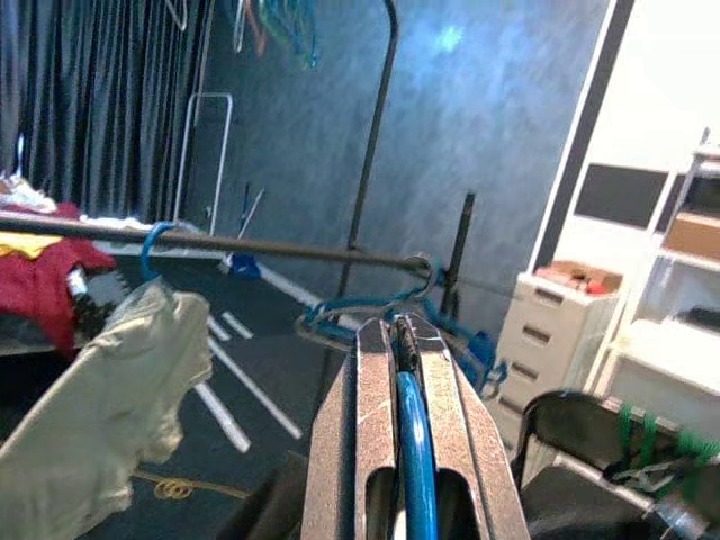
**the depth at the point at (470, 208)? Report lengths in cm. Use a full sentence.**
The point at (470, 208) sits 74.4 centimetres from the camera.

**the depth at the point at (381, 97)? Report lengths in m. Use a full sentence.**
The camera is separated from the point at (381, 97) by 0.993 metres.

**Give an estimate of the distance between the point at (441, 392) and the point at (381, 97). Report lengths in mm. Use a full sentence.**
The real-world distance between the point at (441, 392) and the point at (381, 97) is approximately 994 millimetres.

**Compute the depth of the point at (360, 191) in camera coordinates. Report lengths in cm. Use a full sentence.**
Along the camera's viewing axis, the point at (360, 191) is 101.4 centimetres out.

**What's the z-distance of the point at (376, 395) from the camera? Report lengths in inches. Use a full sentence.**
From the viewpoint of this photo, the point at (376, 395) is 3.1 inches away.

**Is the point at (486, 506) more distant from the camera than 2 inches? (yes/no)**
Yes

